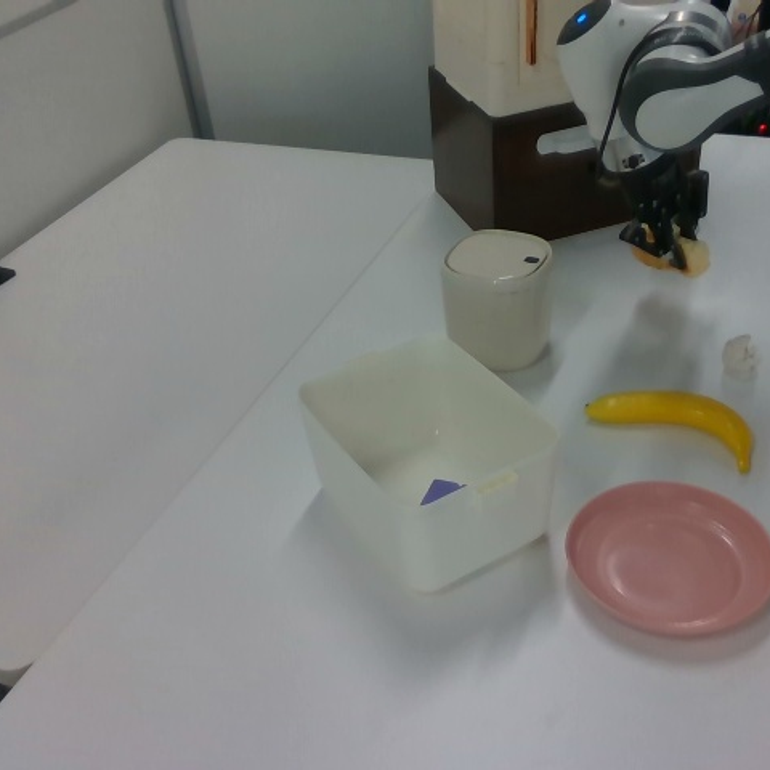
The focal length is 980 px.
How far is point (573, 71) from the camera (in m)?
1.071
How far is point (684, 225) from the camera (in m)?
1.251
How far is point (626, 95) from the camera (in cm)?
99.8
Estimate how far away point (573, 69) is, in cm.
106.9
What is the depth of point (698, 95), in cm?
95.9
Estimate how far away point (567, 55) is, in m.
1.062
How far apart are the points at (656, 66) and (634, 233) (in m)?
0.266
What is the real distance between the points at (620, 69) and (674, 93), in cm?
11.7
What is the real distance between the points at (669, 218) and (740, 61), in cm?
29.8
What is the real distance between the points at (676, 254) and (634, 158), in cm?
17.5
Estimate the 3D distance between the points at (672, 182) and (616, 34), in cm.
20.2
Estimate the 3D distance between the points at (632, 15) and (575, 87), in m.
0.096
